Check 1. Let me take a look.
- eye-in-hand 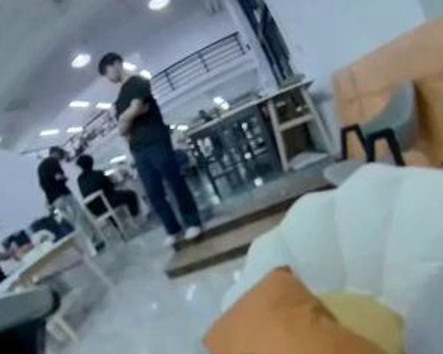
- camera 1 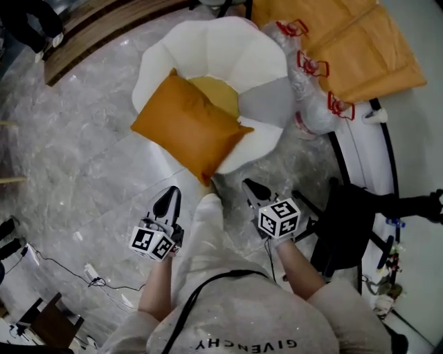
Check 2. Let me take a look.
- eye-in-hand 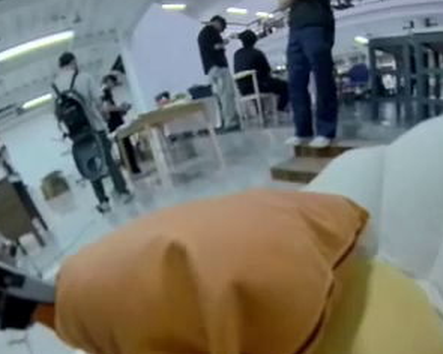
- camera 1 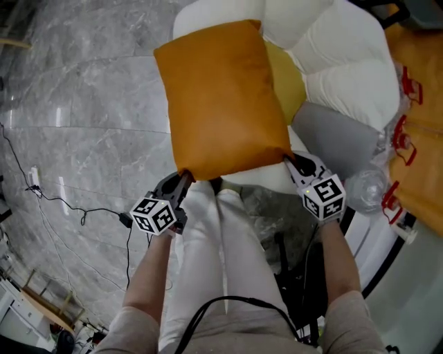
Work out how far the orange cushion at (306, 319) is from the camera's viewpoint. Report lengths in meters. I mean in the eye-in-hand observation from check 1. 0.38 m
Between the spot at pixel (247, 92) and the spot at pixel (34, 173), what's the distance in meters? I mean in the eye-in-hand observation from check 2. 4.98 m
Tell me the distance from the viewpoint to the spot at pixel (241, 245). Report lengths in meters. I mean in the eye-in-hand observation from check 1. 1.56 m
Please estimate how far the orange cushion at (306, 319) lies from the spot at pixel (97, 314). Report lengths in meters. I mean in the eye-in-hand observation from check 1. 2.06 m
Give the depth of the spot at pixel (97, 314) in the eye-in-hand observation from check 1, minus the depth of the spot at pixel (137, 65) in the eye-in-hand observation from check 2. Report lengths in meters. -2.63 m
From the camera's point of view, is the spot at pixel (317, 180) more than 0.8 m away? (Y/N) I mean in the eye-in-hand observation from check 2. N
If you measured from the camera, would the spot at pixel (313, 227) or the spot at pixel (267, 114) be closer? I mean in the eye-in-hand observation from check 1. The spot at pixel (313, 227)
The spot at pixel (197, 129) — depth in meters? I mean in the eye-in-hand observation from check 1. 2.53 m
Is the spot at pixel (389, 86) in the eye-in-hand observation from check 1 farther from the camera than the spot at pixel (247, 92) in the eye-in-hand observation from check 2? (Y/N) N
